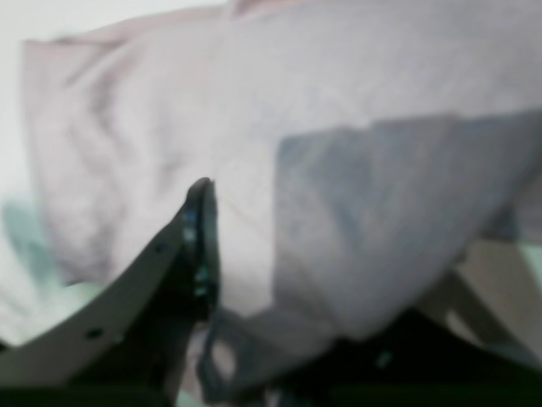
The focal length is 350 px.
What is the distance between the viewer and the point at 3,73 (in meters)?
0.260

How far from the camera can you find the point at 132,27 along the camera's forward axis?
19.2 cm

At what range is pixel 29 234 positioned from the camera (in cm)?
30.9

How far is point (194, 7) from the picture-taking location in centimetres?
17.8

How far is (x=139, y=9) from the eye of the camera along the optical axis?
0.630 ft

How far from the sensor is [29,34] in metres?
0.236

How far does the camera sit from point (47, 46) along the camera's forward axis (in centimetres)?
21.7

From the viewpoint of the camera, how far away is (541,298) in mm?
144
